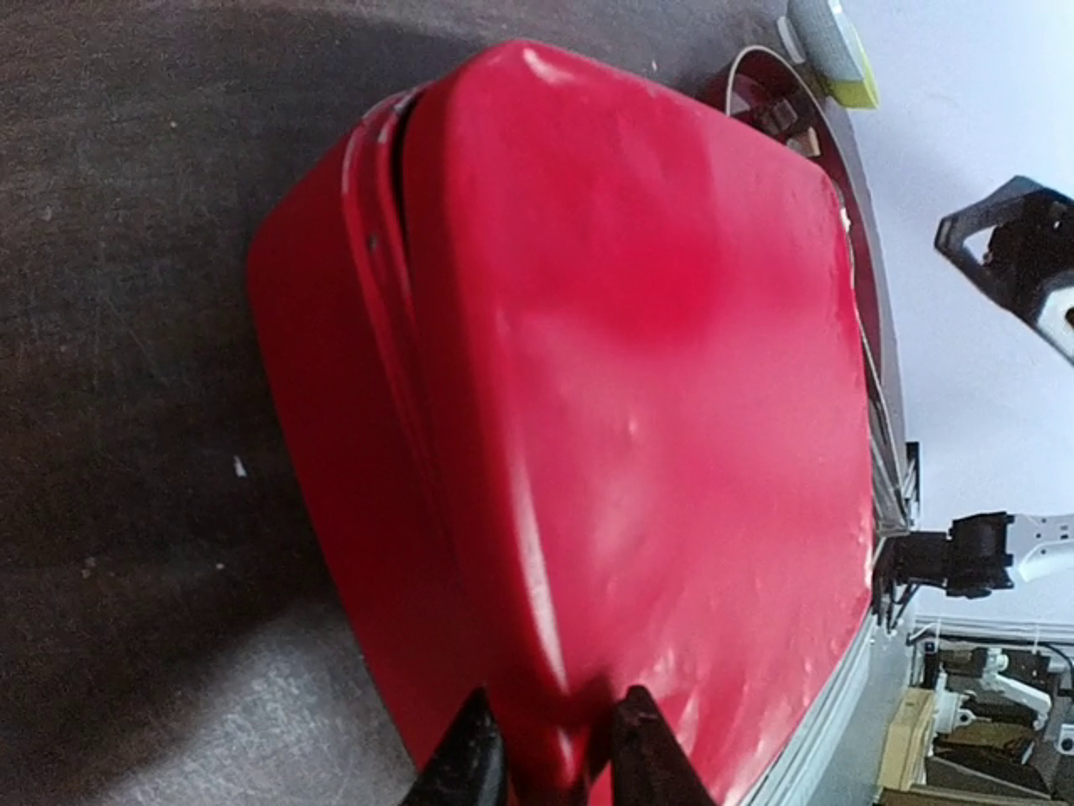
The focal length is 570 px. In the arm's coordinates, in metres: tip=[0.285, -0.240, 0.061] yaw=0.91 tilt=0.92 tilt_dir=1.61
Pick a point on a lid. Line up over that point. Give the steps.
Lid: at (638, 370)
Spot straight below the gripper: (400, 646)
Offset right in the picture ≈ 0.005 m
Offset up in the picture ≈ 0.061 m
Picture right, in the arm's axes = (cos(yaw), sin(yaw)) = (cos(0.91), sin(0.91)) = (0.614, 0.790)
Picture up, in the arm's axes = (-sin(yaw), cos(yaw)) = (-0.790, 0.614)
Move = offset right · picture right + offset up · picture up = 0.005 · (0.614, 0.790) + 0.061 · (-0.790, 0.614) = (-0.045, 0.041) m
Goal = tip + move = (0.285, -0.240) + (-0.045, 0.041) = (0.240, -0.199) m
Length of the move = √((-0.045)² + 0.041²) = 0.061 m
Lined up to begin with (within 0.02 m)? 0.061 ≥ 0.02, so no
